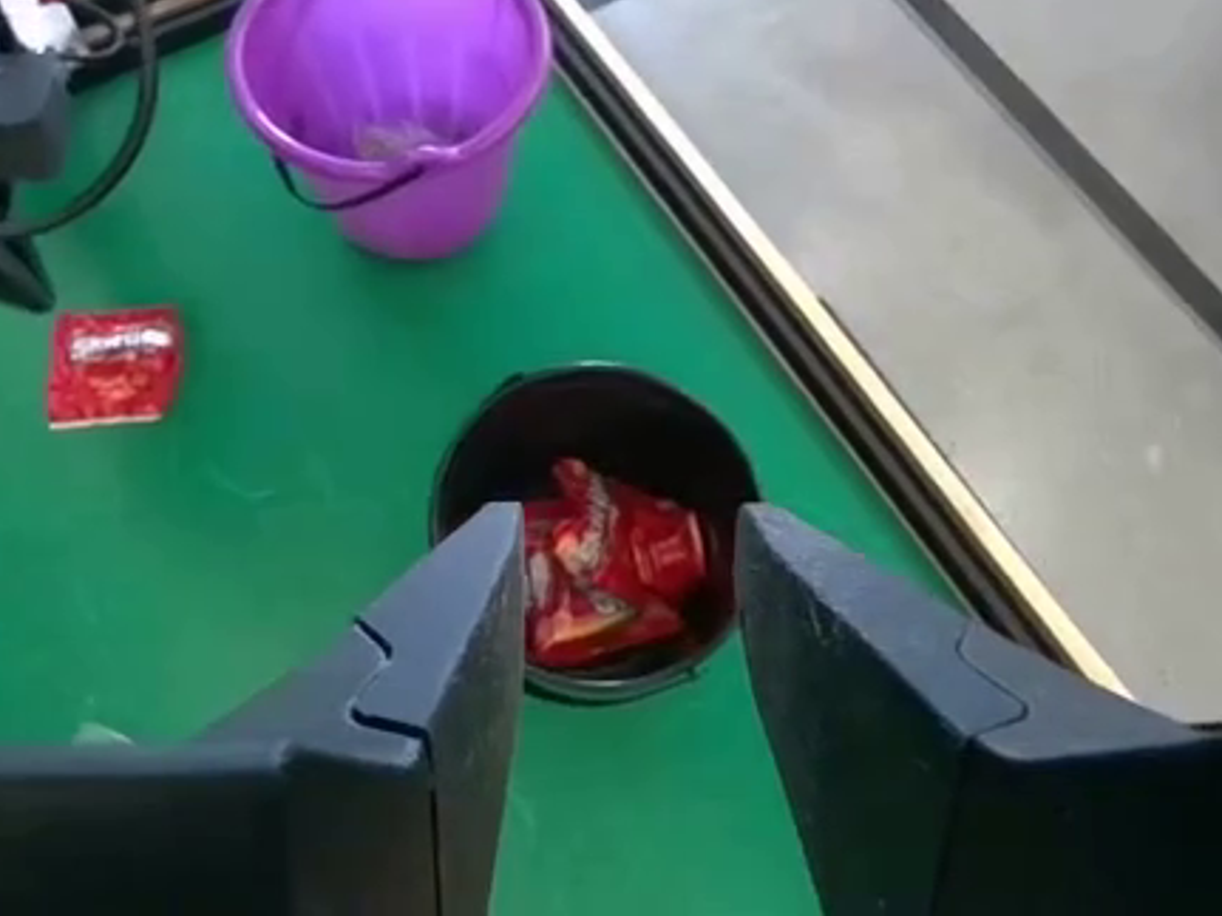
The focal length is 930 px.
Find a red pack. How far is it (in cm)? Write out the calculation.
Pixel: (111, 378)
Endpoints: (53, 371), (180, 363)
Size in the image = √((180 - 53)² + (371 - 363)²) = 127 px
Physical size ≈ 7.4 cm
Depth = focal length · physical size / size in the image = 930 · 7.4 / 127 = 54.2 cm
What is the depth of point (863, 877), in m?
0.07
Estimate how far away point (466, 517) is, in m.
0.44
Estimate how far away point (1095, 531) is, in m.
1.39
